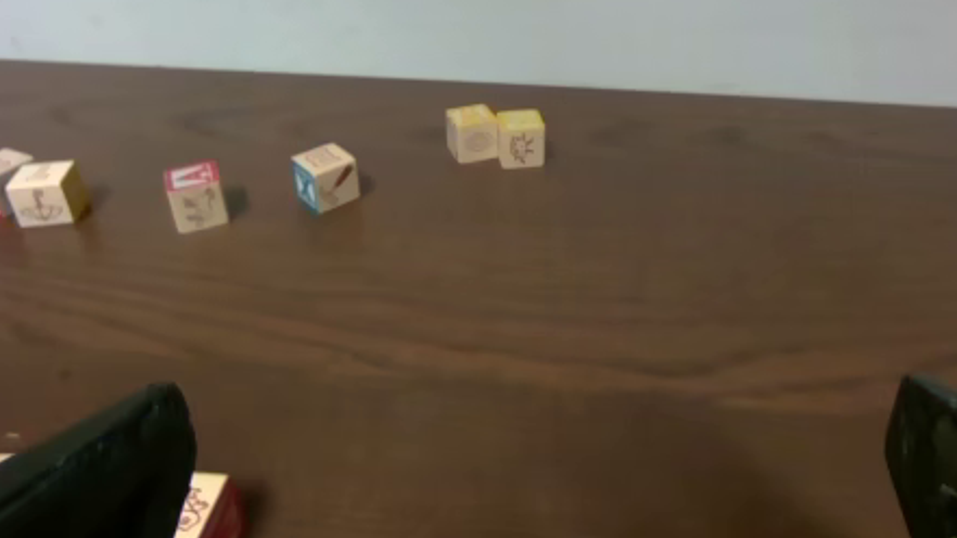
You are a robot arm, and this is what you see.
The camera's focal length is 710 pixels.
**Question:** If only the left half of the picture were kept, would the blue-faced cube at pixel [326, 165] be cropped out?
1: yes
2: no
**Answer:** 2

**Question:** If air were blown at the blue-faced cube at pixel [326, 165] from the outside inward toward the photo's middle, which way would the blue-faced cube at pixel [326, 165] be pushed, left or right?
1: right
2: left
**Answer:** 1

